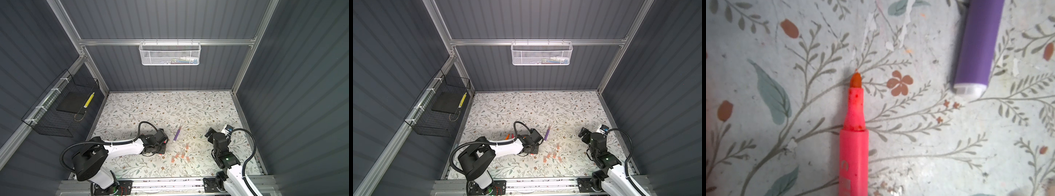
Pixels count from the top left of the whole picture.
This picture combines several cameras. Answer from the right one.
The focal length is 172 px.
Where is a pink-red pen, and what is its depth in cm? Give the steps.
Position in the image: (854, 157)
Opposite edges: (839, 172), (868, 173)
Apparent size = √((868 - 839)² + (173 - 172)²) = 29 px
Real size ≈ 1.4 cm
Depth = focal length · real size / apparent size = 172 · 1.4 / 29 = 8.3 cm
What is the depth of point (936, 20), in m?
0.096
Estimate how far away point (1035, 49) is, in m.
0.108
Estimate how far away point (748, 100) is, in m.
0.085
